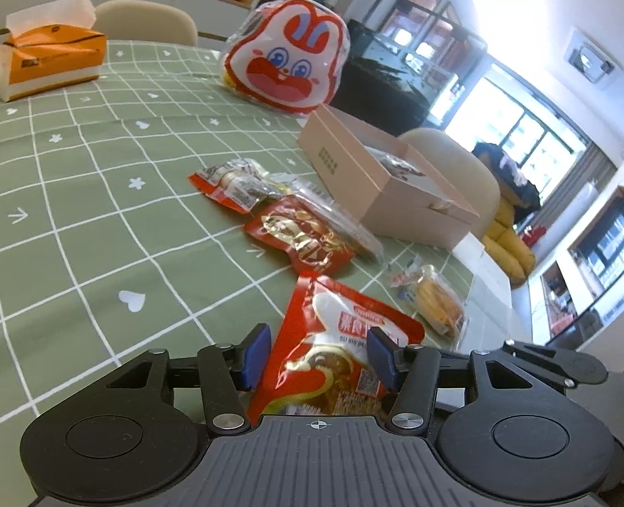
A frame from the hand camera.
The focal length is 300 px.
- I'm trying to figure out if pixel (320,247) or pixel (385,79) is closer to the camera. Which?
- Looks like pixel (320,247).
- Checking: how far is pixel (549,235) from my camera right now?
- Looks like 3.502 metres.
- Work out how far pixel (549,235) is from pixel (256,284).
- Looks like 4.843 metres.
- Is pixel (336,148) or pixel (256,284) the nearer one?
- I'd say pixel (256,284).
- Give the depth of pixel (119,72) relative to the camera.
- 0.361 metres from the camera.
- Pixel (464,30) is how far from the camera?
- About 1.732 metres from the camera.
